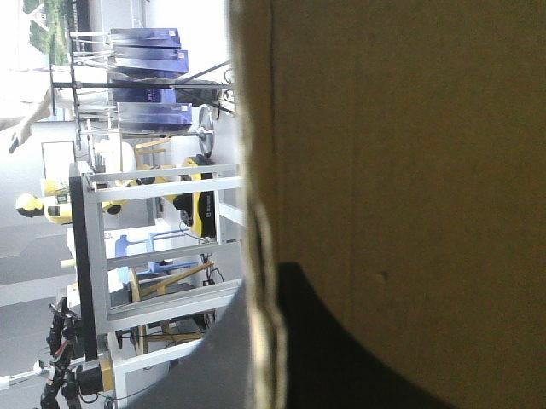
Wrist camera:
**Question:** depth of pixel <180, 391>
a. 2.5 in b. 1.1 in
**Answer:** a.

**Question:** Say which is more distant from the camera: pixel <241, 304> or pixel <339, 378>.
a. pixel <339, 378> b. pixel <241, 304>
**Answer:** b.

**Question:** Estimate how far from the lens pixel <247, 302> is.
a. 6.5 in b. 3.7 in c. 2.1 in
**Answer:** b.

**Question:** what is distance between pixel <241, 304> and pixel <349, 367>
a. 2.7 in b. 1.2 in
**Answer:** b.

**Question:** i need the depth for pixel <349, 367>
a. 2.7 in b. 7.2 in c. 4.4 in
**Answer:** a.

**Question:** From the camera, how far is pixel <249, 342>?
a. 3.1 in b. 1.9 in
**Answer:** a.

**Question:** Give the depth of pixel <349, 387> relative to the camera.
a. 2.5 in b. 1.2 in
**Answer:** a.

